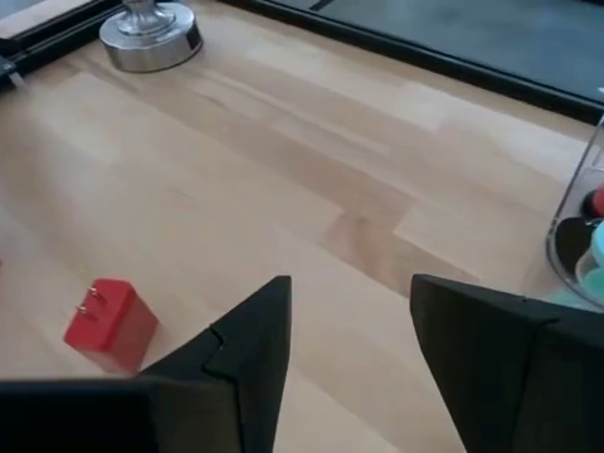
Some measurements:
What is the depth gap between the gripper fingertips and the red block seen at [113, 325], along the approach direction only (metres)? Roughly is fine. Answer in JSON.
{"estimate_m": 0.12}
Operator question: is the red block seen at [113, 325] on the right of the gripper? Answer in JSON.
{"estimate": false}
